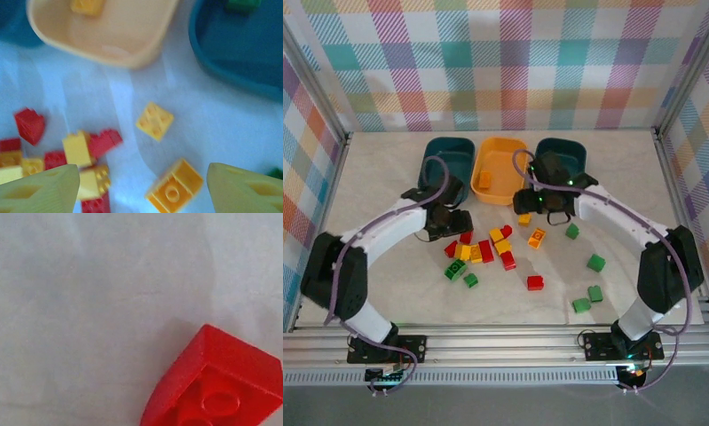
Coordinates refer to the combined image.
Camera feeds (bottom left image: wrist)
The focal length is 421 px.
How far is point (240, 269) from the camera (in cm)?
15.9
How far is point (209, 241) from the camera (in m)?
0.154
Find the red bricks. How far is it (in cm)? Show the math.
Pixel: (211, 394)
Opposite edges: (162, 376), (258, 424)
Apparent size = sqrt((258 - 162)^2 + (424 - 376)^2) = 107 px
Actual size ≈ 3.8 cm
Distance from the camera = focal length * actual size / apparent size = 421 * 3.8 / 107 = 15.0 cm
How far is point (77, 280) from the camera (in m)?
0.148
